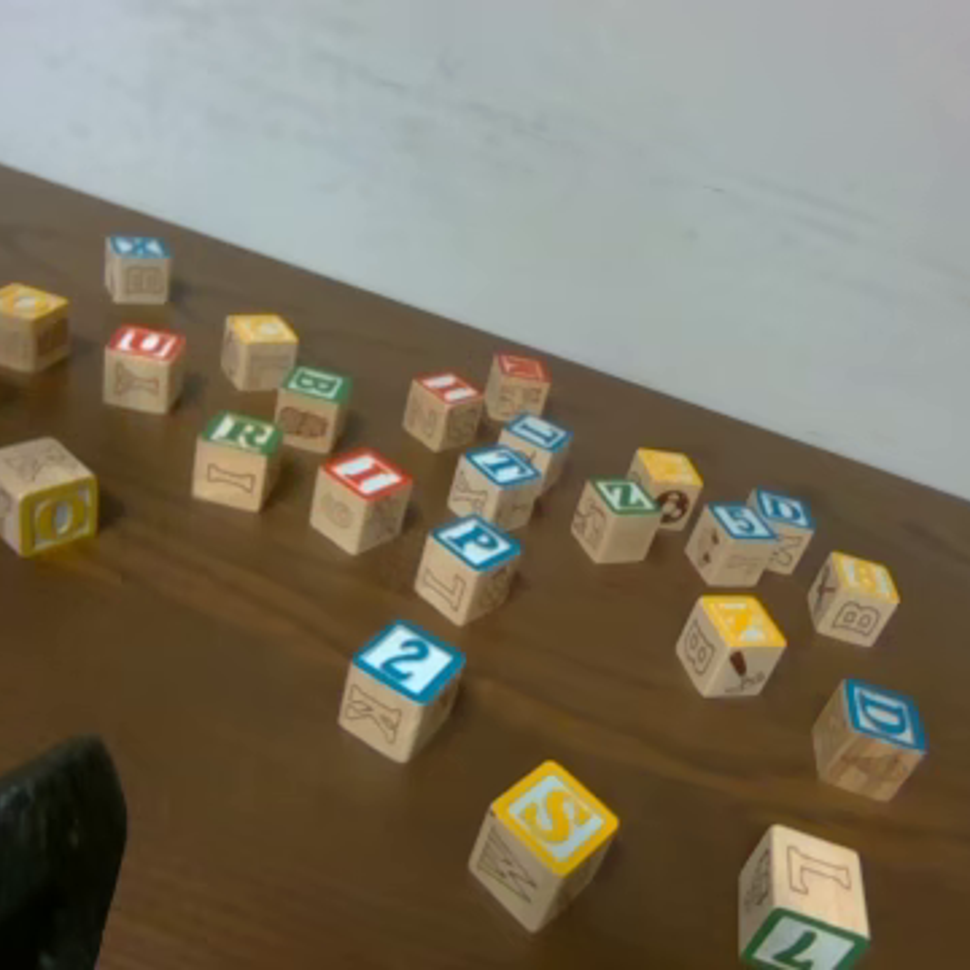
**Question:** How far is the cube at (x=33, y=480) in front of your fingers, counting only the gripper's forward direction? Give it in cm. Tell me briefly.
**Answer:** 21.5 centimetres ahead.

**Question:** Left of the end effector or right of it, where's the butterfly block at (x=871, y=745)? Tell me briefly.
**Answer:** Hmm, right.

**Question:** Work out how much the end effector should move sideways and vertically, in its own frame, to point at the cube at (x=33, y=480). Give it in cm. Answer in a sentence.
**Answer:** The sideways and vertical offset from the gripper's axis to the cube at (x=33, y=480) is 18.8 centimetres to the left and 6.0 centimetres down.

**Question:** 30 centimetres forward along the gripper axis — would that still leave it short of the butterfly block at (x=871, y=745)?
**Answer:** No.

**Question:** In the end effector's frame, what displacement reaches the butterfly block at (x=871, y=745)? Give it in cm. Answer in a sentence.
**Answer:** Move 12.3 centimetres to the right, 15.8 centimetres down and 18.9 centimetres forward.

